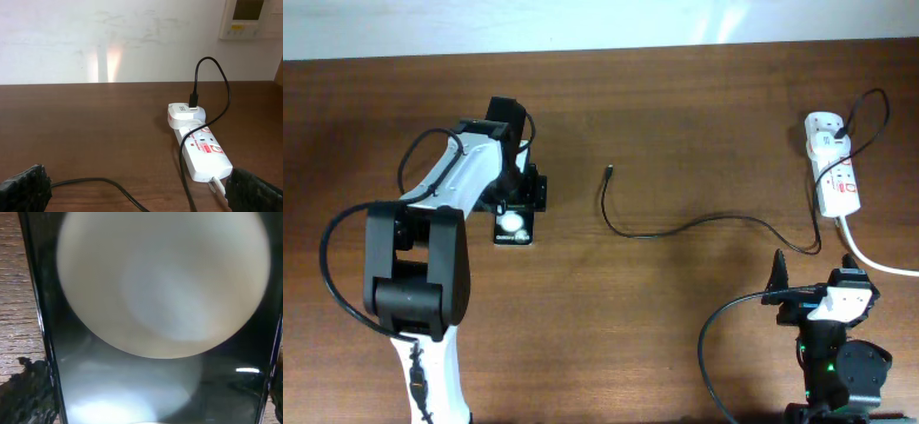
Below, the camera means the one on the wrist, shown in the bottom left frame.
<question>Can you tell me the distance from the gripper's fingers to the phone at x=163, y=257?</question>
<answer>approx 0.046 m</answer>
